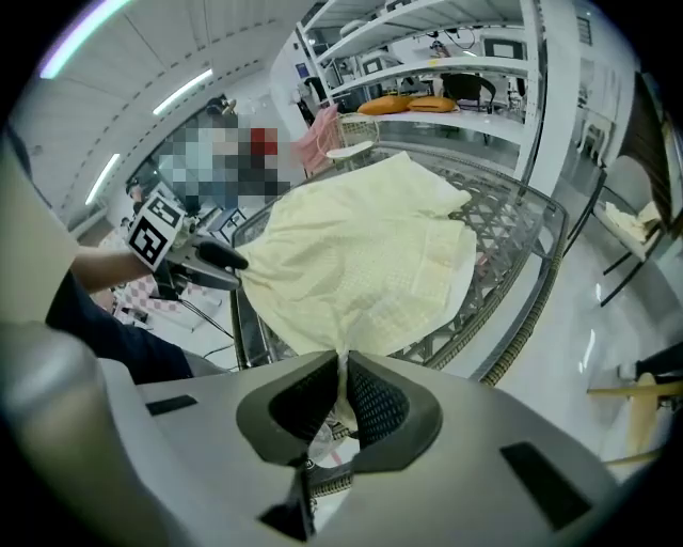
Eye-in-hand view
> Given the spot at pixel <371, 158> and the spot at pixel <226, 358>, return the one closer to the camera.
I'd say the spot at pixel <371, 158>.
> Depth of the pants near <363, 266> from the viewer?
Roughly 21 cm.
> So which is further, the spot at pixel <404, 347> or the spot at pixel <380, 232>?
The spot at pixel <380, 232> lies farther out.
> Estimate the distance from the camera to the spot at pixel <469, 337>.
13 cm, roughly.
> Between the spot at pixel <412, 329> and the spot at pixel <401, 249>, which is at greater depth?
The spot at pixel <401, 249> sits farther back.
